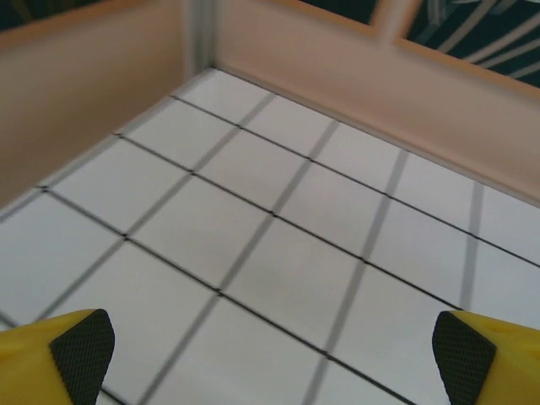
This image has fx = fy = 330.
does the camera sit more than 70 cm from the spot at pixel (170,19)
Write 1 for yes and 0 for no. 0
